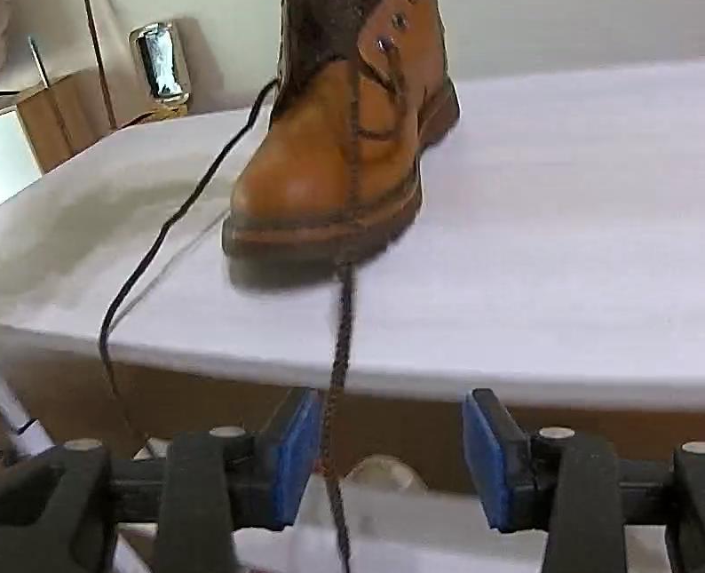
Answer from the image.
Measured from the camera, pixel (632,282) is 25.1 centimetres away.
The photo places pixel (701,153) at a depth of 32.7 centimetres.
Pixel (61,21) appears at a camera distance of 222.8 centimetres.
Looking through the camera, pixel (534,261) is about 28.6 centimetres away.
